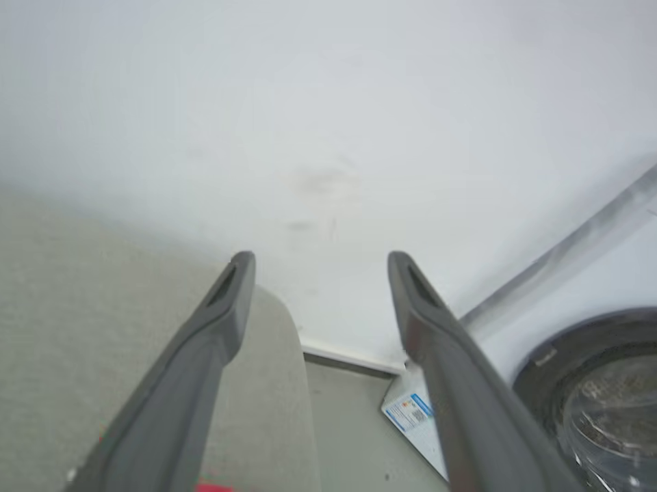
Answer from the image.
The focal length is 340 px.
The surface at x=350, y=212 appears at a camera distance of 612 millimetres.
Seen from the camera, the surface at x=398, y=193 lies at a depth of 604 millimetres.
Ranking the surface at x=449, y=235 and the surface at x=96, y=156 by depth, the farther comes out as the surface at x=449, y=235.
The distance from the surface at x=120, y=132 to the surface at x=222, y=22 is 204 millimetres.
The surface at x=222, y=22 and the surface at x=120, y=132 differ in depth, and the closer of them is the surface at x=222, y=22.
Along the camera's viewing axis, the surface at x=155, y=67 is 401 millimetres out.
